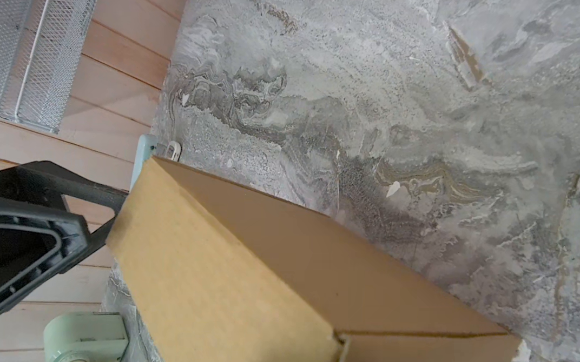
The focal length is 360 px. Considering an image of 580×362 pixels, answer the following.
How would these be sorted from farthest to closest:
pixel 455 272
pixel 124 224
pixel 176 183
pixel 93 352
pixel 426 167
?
pixel 93 352 > pixel 426 167 > pixel 455 272 > pixel 124 224 > pixel 176 183

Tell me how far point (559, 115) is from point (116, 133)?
651 millimetres

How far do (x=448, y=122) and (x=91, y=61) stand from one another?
59.0 cm

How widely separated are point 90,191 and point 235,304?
0.13 metres

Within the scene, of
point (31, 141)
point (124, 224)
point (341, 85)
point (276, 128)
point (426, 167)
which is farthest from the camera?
point (31, 141)

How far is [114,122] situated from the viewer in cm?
65.4

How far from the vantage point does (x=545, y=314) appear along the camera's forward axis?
174 millimetres

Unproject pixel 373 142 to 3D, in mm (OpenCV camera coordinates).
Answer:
(65, -27, 278)

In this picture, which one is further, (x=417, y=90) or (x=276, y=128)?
(x=276, y=128)

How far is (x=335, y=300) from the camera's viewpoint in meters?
0.10

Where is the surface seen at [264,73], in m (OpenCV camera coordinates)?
(-0.027, -0.112, 0.414)

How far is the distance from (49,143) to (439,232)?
2.021 feet

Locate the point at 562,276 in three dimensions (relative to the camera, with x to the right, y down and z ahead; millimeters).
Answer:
(136, 45, 172)

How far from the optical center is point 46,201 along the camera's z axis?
21.3 cm

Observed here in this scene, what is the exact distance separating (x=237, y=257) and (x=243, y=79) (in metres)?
0.36

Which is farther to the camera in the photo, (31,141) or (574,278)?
(31,141)

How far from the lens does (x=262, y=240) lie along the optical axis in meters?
0.13

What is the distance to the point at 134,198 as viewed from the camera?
187 millimetres

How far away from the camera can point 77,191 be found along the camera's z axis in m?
0.20

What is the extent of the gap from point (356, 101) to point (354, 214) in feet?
0.29

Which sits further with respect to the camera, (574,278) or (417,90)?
(417,90)

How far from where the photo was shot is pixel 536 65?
0.20 m

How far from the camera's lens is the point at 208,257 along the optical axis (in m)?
0.13
